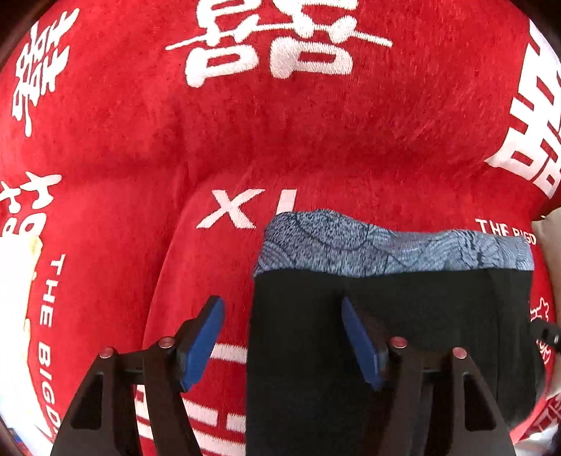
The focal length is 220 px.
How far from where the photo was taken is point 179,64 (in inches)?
5.50

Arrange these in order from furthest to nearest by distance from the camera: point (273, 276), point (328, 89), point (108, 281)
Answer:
point (108, 281)
point (328, 89)
point (273, 276)

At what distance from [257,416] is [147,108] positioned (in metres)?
0.261

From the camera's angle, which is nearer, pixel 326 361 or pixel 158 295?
pixel 326 361

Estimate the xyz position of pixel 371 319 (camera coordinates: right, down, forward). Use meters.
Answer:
(0.040, 0.040, 0.086)

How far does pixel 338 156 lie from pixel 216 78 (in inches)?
5.59

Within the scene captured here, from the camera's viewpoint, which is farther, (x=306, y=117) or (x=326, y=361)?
(x=306, y=117)

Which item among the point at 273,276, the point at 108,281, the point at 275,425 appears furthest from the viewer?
the point at 108,281

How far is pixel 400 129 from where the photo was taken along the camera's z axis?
177 millimetres

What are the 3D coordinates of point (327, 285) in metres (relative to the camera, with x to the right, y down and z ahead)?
(0.026, 0.032, 0.120)

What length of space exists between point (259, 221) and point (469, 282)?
193 mm

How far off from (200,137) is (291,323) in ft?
0.618

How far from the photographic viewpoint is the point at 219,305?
111 mm

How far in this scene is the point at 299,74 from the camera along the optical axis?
0.147 meters

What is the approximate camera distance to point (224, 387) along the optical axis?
139 mm

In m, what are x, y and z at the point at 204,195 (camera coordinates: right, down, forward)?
(-0.088, -0.038, 0.247)

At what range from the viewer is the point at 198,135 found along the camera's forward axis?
0.198 metres

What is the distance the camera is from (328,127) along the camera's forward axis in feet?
0.616

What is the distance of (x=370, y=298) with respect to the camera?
0.371 feet

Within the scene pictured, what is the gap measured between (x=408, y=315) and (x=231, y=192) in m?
0.205

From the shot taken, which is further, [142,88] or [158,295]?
[158,295]

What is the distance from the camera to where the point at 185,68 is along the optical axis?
14.1 cm

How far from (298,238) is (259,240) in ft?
0.261
